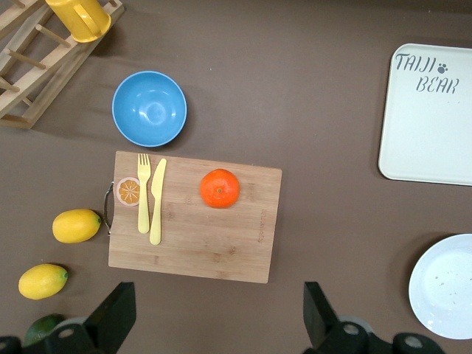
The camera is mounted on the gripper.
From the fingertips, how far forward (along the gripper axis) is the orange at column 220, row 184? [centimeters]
35.1
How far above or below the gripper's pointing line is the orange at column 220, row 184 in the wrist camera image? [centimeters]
2.4 up
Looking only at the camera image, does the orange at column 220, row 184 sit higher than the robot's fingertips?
yes
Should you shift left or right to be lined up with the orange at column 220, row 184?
left
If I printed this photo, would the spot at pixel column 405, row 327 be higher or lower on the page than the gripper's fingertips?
lower
